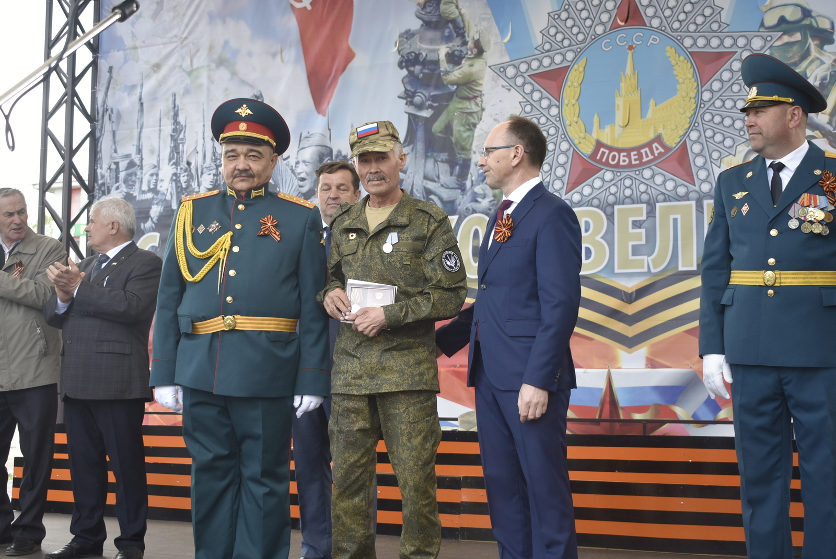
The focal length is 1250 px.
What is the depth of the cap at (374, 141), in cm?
436.0
